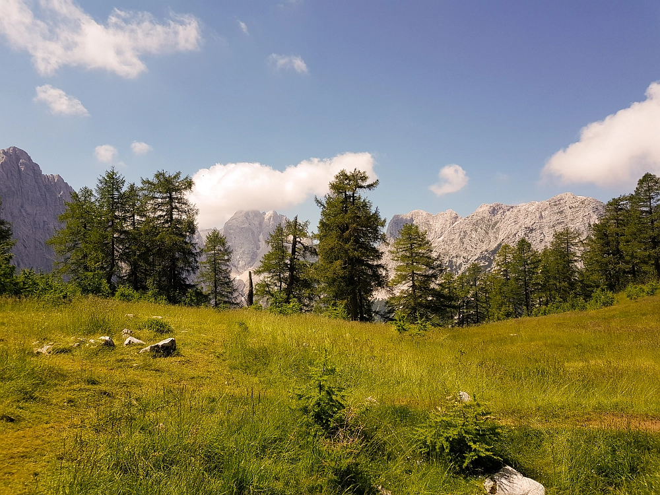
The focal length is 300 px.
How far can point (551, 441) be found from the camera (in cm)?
489

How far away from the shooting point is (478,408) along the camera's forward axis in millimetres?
4520

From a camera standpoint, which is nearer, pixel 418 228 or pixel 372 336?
pixel 372 336

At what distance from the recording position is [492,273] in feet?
201

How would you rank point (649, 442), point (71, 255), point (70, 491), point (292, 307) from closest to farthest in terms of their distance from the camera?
point (70, 491), point (649, 442), point (292, 307), point (71, 255)

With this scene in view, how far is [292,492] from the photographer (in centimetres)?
317

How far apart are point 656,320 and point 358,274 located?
17626mm

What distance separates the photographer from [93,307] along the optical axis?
29.4ft

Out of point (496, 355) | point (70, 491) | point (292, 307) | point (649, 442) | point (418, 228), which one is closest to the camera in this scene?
point (70, 491)

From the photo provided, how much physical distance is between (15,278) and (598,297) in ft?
139

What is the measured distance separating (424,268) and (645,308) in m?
16.9

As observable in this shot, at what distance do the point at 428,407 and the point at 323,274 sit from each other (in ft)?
61.0

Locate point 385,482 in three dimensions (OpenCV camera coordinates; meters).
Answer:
(0.69, 2.93, 3.72)

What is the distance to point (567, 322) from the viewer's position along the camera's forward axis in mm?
17922

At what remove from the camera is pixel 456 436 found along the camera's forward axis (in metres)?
4.23

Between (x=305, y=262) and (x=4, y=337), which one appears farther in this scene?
(x=305, y=262)

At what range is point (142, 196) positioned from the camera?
90.9ft

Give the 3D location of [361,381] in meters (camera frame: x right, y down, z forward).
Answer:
(0.77, 3.30, 7.33)

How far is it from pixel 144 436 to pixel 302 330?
26.0 feet

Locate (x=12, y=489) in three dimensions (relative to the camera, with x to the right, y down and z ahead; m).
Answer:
(-2.64, 2.01, 2.48)

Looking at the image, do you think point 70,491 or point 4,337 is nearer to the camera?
point 70,491

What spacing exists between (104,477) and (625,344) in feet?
54.6

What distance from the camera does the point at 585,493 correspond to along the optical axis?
3885 mm
